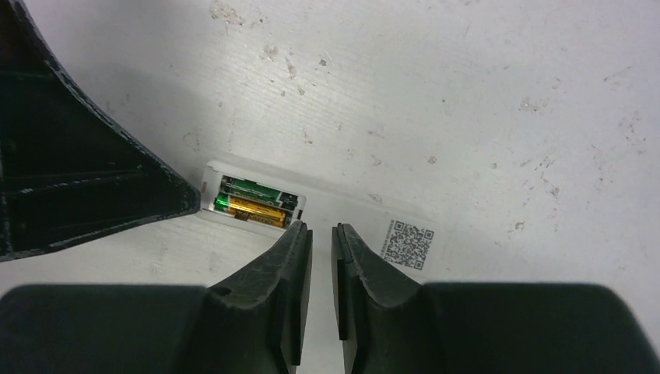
In standard pixel coordinates, does the yellow-gold battery at pixel (246, 209) have a smaller x-coordinate than the QR code label at pixel (408, 239)?
Answer: Yes
Of the QR code label at pixel (408, 239) or the yellow-gold battery at pixel (246, 209), which would a left-moving sweep hit last?
Answer: The yellow-gold battery
